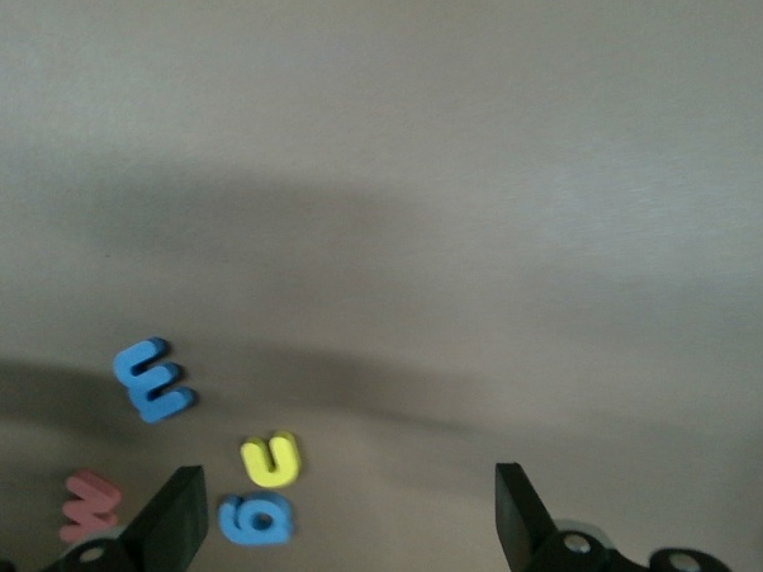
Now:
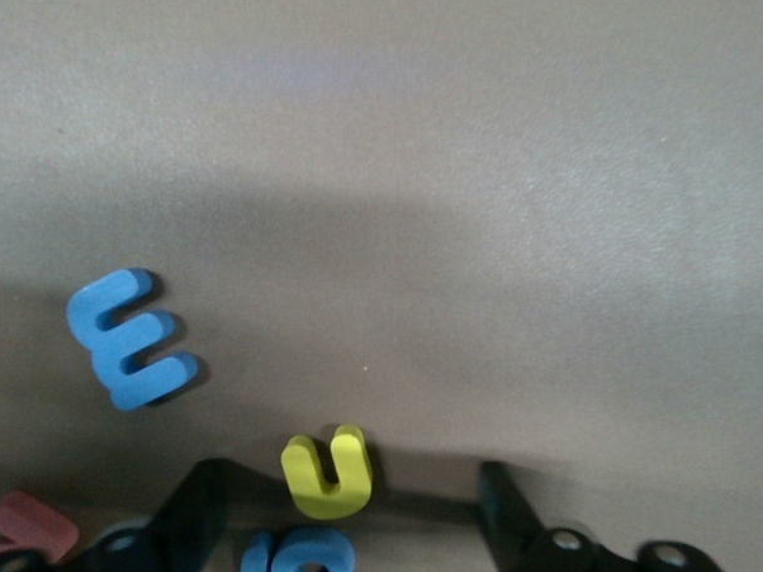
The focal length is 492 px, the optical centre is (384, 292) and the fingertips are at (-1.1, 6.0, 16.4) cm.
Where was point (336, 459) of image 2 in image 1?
[274, 452]
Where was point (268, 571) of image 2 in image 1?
[235, 517]
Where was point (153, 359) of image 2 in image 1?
[165, 391]
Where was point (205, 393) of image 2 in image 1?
[197, 411]
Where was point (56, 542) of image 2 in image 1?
[108, 499]
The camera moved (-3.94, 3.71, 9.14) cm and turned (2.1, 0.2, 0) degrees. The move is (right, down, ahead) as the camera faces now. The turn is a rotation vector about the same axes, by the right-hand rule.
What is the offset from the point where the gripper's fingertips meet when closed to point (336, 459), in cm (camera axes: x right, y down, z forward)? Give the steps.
Match in image 1: (274, 452)
Lens distortion: small
Without the rotation = (274, 452) rotated by (-2.1, -0.2, 0) degrees = (271, 472)
Disparity in x = 271 - 336 = -65 px
Pixels from centre = 271 - 384 = -113 px
Depth = (focal length · move right - pixels from centre · move ahead) / disparity = (492 · (-3.94) - (-113) · 9.14) / (-65) = (-1938.48 - (-1032.82)) / (-65) = -905.66 / (-65) = 13.9 cm
Right of the camera = (x - centre x) · depth / focal length = (336 - 384) · 13.9 / 492 = -1.4 cm
Down from the camera = (y - centre y) · depth / focal length = (459 - 292) · 13.9 / 492 = 4.7 cm
Offset = (right, down, depth) - fingertips = (-1.4, 4.7, 13.9) - (-1.1, 6.0, 16.4) = (-0.3, -1.3, -2.5) cm
Between the fingers? maybe
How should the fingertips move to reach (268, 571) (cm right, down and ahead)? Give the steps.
Match in image 1: (235, 517)
Lens distortion: small
Without the rotation = (235, 517) rotated by (-2.1, -0.2, 0) degrees = (230, 539)
Disparity in x = 230 - 268 = -38 px
Pixels from centre = 230 - 384 = -154 px
Depth = (focal length · move right - pixels from centre · move ahead) / disparity = (492 · (-3.94) - (-154) · 9.14) / (-38) = (-1938.48 - (-1407.56)) / (-38) = -530.92 / (-38) = 14.0 cm
Right of the camera = (x - centre x) · depth / focal length = (268 - 384) · 14.0 / 492 = -3.3 cm
Down from the camera = (y - centre y) · depth / focal length = (571 - 292) · 14.0 / 492 = 7.9 cm
Offset = (right, down, depth) - fingertips = (-3.3, 7.9, 14.0) - (-1.1, 6.0, 16.4) = (-2.2, 1.9, -2.4) cm
Between the fingers? maybe
